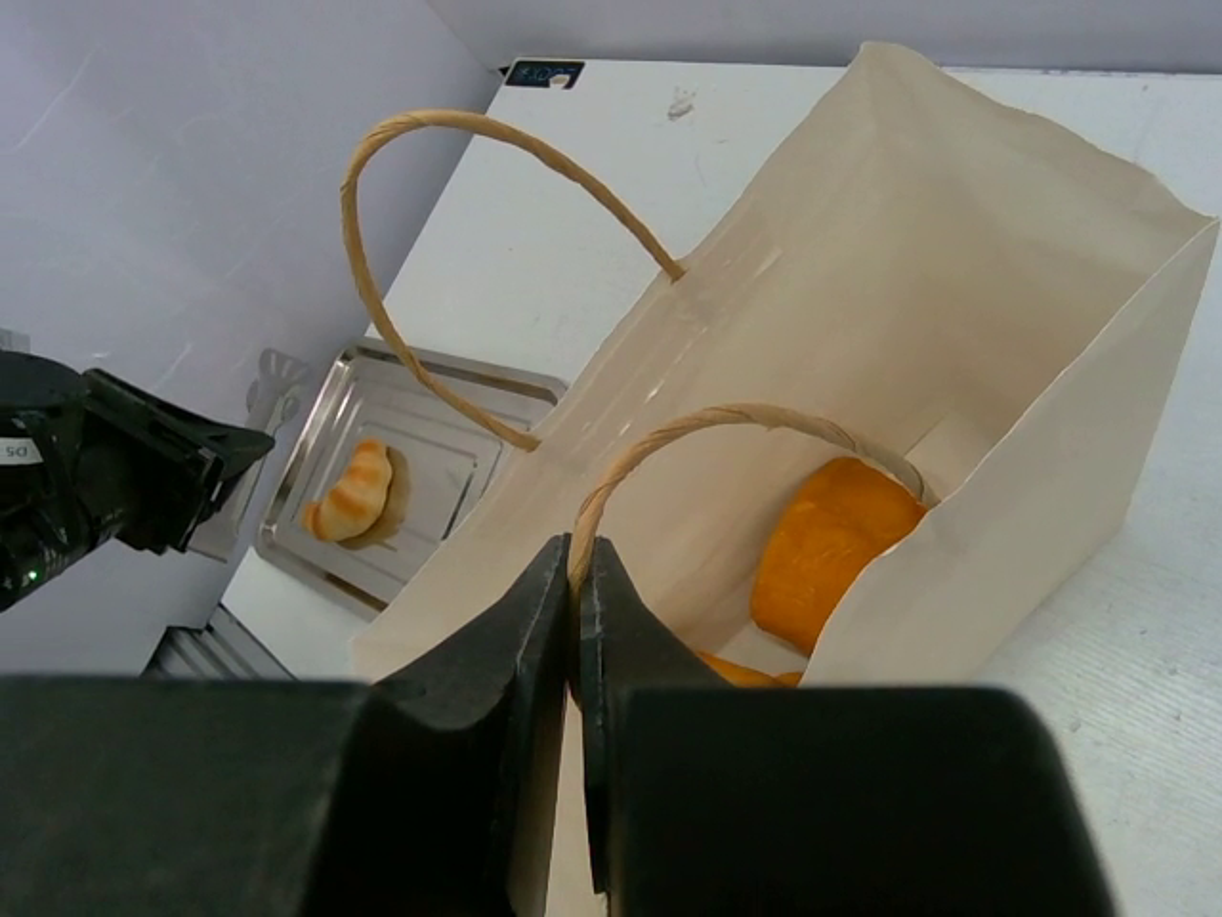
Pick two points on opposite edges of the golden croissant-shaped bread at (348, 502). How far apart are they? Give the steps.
True size ≈ 10.1 cm
Edges: (319, 538), (388, 456)
Size in the image = sqrt((388 - 319)^2 + (538 - 456)^2) = 107 px
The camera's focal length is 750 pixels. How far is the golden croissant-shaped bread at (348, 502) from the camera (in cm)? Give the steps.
Distance from the camera = focal length * true size / size in the image = 750 * 10.1 / 107 = 70.8 cm
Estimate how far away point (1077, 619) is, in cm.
42.0
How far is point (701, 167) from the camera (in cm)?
66.6
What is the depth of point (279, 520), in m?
0.807
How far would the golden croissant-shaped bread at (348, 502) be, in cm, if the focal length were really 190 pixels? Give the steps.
Distance from the camera = focal length * true size / size in the image = 190 * 10.1 / 107 = 17.9 cm
